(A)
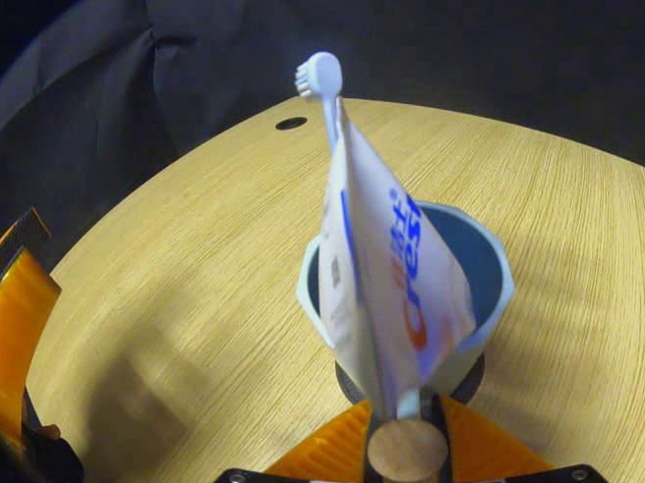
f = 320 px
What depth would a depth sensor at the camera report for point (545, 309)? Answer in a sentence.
It's about 0.189 meters away.
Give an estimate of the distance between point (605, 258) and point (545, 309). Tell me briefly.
Best guess: 0.092 meters.
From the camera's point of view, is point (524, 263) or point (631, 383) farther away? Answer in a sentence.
Point (524, 263) is the farther one.
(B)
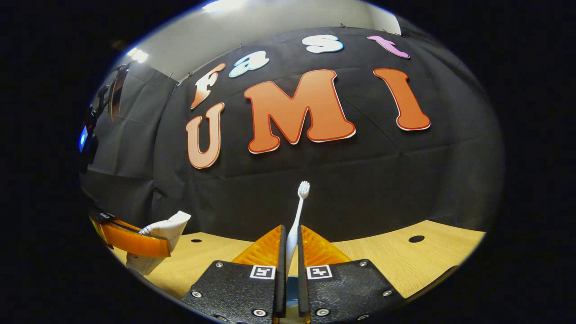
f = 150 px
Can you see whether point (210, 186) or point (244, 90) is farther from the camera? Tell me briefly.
Point (210, 186), I'd say.
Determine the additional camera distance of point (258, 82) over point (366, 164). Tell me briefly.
by 0.101 meters
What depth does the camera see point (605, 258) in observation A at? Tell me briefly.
0.200 meters or so.
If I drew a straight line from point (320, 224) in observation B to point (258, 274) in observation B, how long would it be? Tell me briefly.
About 0.444 meters apart.
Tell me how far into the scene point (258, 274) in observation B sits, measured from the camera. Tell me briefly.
0.064 meters from the camera.
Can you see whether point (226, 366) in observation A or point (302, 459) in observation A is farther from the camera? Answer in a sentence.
Point (226, 366) in observation A is deeper.
